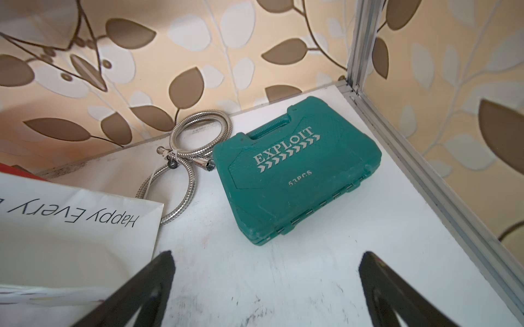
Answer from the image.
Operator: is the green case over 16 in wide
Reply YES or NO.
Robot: NO
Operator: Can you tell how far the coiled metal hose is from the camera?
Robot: 15.5 in
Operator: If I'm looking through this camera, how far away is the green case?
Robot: 11.6 in
